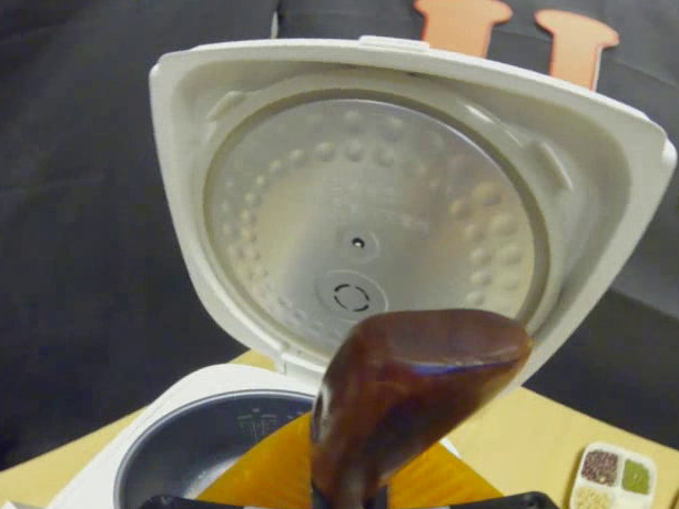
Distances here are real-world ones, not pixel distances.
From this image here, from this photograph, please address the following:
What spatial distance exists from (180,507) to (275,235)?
0.156 metres

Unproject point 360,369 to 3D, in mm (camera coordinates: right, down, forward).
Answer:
(4, 25, 64)

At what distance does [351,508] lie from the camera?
81 millimetres

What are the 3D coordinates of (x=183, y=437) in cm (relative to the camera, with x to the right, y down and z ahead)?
(-12.4, 16.1, 22.7)

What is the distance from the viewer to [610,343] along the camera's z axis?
432mm

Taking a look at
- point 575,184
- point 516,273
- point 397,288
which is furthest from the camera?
point 397,288

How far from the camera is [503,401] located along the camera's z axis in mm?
443

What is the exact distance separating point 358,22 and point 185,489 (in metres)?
0.720

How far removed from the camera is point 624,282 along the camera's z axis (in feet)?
1.335

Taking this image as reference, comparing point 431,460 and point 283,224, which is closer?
point 431,460

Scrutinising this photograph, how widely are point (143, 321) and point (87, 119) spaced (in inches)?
21.15

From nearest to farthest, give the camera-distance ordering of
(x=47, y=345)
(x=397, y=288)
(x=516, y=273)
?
1. (x=516, y=273)
2. (x=397, y=288)
3. (x=47, y=345)

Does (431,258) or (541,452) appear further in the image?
(541,452)

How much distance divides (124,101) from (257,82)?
1.963 feet

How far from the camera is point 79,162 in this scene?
550 mm

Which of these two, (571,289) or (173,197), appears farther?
(173,197)

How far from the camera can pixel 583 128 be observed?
10.1 centimetres

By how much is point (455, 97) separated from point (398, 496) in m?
0.157

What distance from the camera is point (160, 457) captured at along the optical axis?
20.8cm

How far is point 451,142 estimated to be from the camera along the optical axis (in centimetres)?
13.3

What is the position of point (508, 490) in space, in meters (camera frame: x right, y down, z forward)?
(0.200, 0.314, 0.297)

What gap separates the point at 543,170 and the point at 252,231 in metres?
0.151

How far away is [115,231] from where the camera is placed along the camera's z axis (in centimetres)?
65.2
